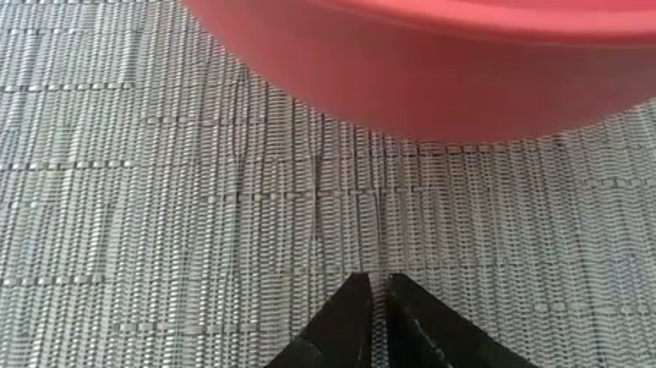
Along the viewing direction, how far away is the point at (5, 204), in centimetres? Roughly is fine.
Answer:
Around 12cm
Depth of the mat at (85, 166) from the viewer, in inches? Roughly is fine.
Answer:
Around 5in
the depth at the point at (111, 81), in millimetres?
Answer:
Around 132mm
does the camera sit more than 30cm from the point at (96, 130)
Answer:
No
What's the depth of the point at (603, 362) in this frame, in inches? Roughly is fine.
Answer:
Around 4in
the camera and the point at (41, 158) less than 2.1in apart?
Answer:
No
